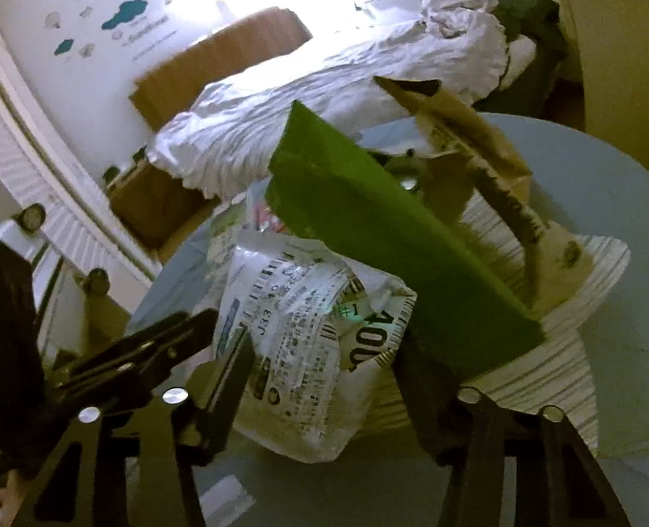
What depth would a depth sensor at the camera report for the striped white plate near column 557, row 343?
roughly 4.9 inches
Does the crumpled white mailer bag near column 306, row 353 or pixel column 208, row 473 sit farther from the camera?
pixel column 208, row 473
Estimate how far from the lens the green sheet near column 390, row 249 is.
roughly 5.3 inches
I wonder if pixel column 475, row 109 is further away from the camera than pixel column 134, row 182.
no
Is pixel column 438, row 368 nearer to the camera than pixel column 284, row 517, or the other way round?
pixel column 438, row 368
